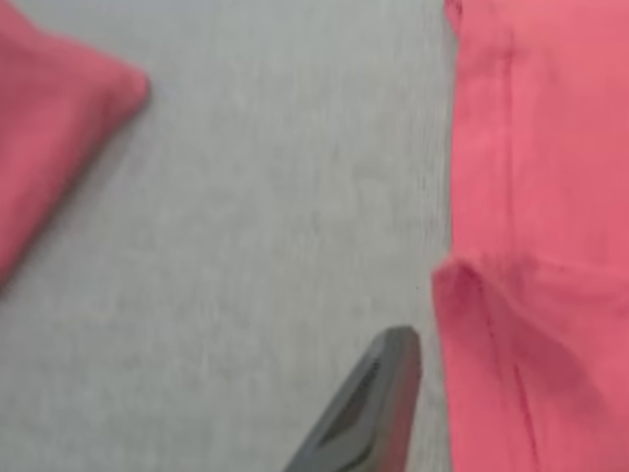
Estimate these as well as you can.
Measured from the camera, the point at <410, 302> sits behind the point at <595, 439> by 4.6 centimeters.
The camera sees the point at <47, 248> at a depth of 21.1 centimeters.
The camera depth at the point at <449, 345> is 16.2 centimeters.
The range from the camera to the point at <7, 75> is 22.1 centimeters.
The range from the camera to the point at <528, 105> is 20.4 centimeters.
The camera is separated from the point at <522, 159> by 19.3 centimeters.
